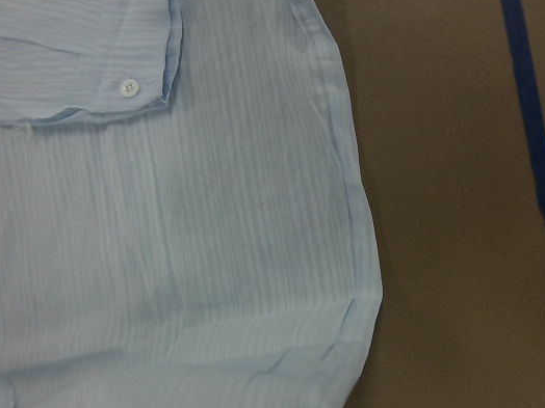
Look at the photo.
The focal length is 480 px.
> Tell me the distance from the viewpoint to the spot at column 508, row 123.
In this image, the depth of the spot at column 508, row 123 is roughly 249 millimetres.
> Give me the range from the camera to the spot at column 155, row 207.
The spot at column 155, row 207 is at a depth of 307 millimetres.
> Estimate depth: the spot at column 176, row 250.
Seen from the camera, the spot at column 176, row 250 lies at a depth of 303 millimetres.
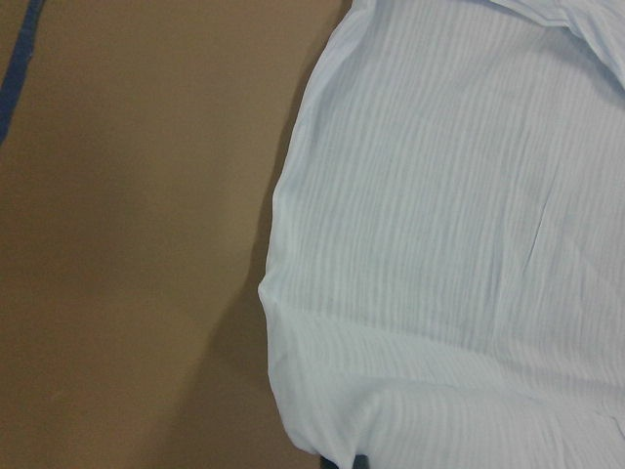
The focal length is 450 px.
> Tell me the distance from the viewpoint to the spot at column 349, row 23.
In this image, the depth of the spot at column 349, row 23 is roughly 263 millimetres.
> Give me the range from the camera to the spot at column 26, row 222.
The spot at column 26, row 222 is at a depth of 238 millimetres.
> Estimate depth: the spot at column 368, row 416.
Seen from the camera, the spot at column 368, row 416 lies at a depth of 183 millimetres.
